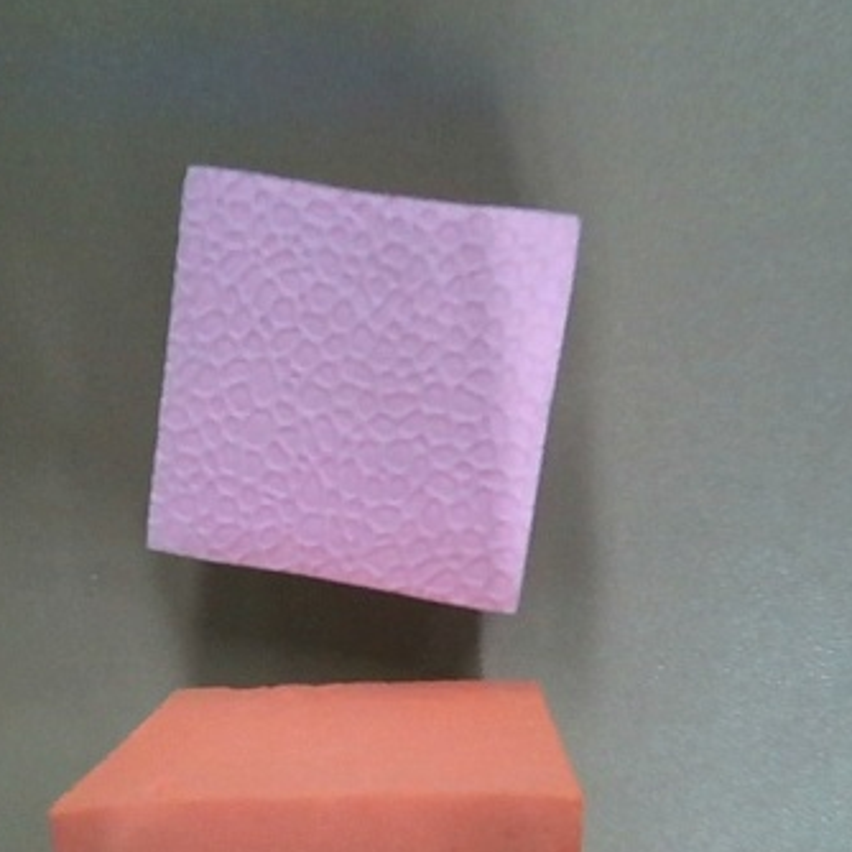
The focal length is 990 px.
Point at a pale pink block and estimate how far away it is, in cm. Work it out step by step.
Position in the image: (366, 340)
Opposite edges: (333, 579), (383, 197)
Span in the image = √((383 − 333)² + (579 − 197)²) = 385 px
Physical span ≈ 5.8 cm
Depth = focal length × physical span ÷ span in the image = 990 × 5.8 ÷ 385 = 14.9 cm
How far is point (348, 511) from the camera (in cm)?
15.3
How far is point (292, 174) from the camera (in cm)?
20.7
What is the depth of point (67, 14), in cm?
20.9
